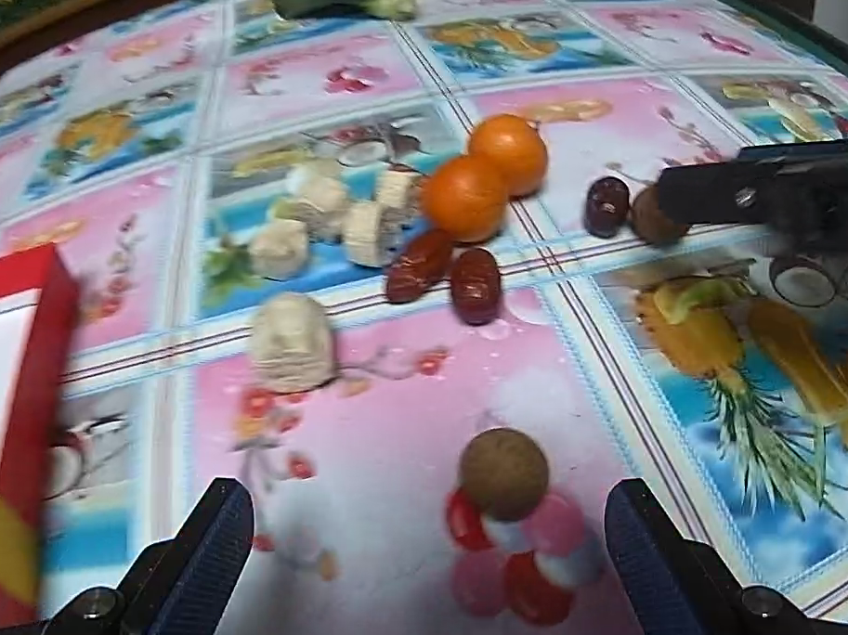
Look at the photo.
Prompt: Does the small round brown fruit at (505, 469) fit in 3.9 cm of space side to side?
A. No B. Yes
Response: B

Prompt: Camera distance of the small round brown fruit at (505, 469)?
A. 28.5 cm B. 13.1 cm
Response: B

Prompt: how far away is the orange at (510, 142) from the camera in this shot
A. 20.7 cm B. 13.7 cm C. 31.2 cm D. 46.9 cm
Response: A

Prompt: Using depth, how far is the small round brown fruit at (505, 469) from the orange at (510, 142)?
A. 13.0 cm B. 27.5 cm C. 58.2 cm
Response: A

